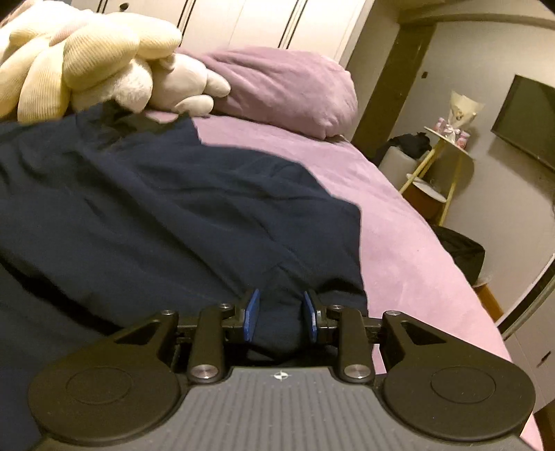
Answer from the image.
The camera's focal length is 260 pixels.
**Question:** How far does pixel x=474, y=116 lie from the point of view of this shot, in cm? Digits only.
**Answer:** 130.1

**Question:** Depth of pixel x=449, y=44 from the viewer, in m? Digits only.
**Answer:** 1.640

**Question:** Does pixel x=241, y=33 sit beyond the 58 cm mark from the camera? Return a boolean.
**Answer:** True

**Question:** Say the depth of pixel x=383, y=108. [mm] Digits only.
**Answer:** 2763

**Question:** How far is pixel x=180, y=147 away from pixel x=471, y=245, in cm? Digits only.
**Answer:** 167.4

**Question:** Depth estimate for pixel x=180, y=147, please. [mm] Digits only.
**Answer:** 284

